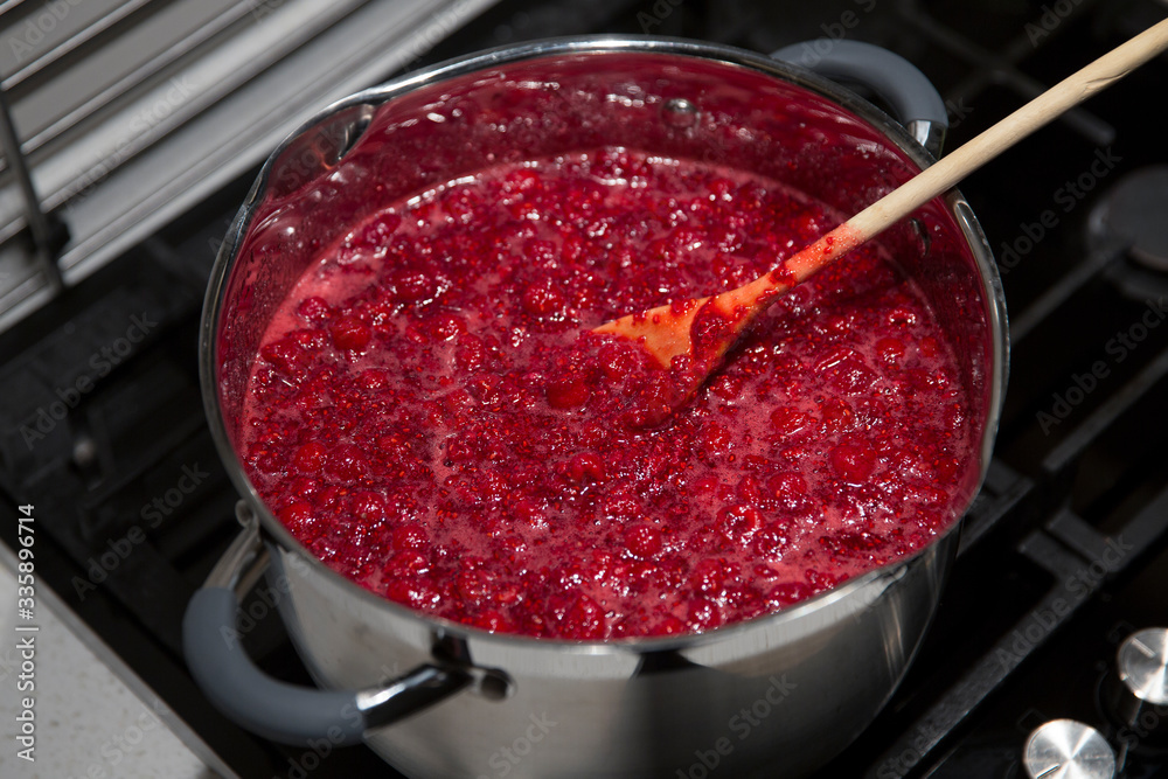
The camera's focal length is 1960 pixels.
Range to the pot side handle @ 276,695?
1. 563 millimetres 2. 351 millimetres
1. 563 millimetres

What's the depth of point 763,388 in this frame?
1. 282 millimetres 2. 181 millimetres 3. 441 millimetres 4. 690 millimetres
4. 690 millimetres

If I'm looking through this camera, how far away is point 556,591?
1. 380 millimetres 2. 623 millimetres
2. 623 millimetres

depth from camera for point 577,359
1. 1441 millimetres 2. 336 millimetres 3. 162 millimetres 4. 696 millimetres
4. 696 millimetres

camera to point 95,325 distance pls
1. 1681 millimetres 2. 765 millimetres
2. 765 millimetres

